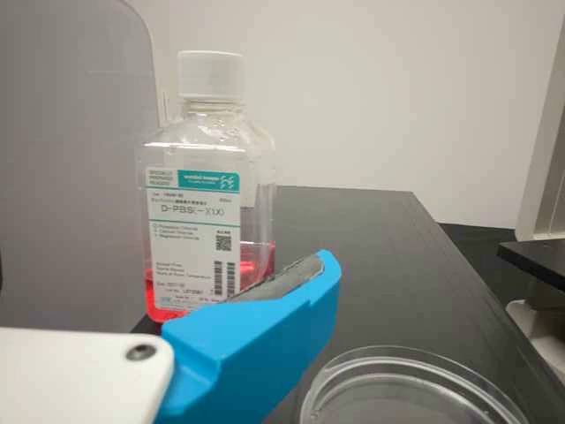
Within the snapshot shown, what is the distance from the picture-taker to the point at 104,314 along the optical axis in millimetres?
262

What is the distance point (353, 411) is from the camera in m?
0.182

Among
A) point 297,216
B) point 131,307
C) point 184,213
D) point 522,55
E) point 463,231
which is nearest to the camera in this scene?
point 184,213

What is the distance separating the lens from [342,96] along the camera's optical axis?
0.813 metres

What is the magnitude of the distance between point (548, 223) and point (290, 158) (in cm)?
57.6

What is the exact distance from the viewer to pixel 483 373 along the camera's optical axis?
20.8 centimetres

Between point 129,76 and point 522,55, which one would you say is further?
point 522,55

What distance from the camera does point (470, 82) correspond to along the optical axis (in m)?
0.747

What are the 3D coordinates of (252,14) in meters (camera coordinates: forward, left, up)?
(0.809, 0.062, 0.410)

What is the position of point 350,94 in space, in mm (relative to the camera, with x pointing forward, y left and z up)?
(808, -140, 245)

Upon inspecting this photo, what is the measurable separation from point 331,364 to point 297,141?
692 mm

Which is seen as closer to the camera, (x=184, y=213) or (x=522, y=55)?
(x=184, y=213)

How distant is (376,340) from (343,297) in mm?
51

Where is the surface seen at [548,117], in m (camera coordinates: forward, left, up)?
(0.343, -0.234, 0.082)

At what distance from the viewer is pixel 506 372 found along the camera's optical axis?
209mm

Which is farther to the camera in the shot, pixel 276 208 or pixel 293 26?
pixel 293 26

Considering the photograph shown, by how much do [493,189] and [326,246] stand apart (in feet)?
1.893

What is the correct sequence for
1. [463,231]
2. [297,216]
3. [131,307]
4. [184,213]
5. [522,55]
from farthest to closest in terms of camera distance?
[463,231] → [522,55] → [297,216] → [131,307] → [184,213]

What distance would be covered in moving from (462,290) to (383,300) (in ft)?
0.216

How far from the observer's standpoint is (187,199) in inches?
8.52

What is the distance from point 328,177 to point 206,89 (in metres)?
0.668

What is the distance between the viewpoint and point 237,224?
21.7 cm

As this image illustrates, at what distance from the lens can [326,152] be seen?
852 mm
